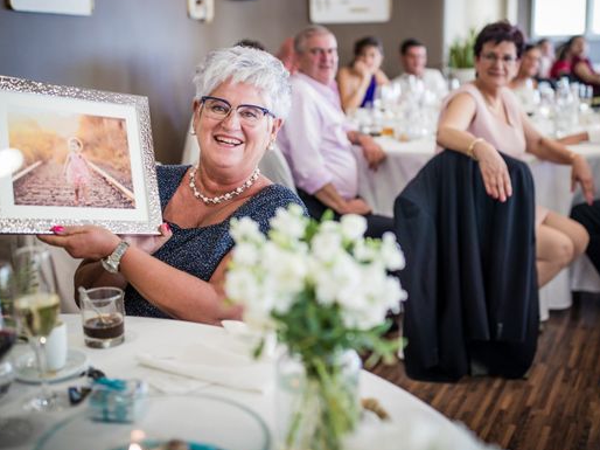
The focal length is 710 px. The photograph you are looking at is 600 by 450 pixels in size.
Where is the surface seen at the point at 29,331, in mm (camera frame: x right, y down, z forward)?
(-444, 175, 1182)

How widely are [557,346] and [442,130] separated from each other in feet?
4.37

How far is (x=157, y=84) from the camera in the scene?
4.50 metres

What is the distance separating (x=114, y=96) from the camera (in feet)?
5.52

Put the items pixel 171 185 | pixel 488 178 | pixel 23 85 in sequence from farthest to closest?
pixel 488 178 → pixel 171 185 → pixel 23 85

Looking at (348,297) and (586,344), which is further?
(586,344)

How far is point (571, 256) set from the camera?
336cm

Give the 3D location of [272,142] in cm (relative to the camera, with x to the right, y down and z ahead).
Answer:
(-8, -23, 200)

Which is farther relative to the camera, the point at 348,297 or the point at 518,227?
the point at 518,227

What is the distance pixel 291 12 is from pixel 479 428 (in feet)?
16.3

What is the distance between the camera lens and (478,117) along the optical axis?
3.28 metres

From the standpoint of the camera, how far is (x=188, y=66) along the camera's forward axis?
4.97m

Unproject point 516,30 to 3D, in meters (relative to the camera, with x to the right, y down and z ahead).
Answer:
(1.07, -0.95, 3.44)

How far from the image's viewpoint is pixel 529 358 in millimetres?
3001

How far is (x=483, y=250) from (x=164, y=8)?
9.16 ft

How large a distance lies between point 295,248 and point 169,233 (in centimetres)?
96

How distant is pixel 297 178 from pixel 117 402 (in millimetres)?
2810

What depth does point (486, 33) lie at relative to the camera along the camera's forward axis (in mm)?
3431

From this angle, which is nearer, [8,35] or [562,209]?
[8,35]

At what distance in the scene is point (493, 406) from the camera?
2.89 m

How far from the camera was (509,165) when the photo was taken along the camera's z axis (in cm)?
263

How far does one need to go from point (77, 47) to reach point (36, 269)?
265cm

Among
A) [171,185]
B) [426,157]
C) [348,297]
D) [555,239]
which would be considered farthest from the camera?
[426,157]
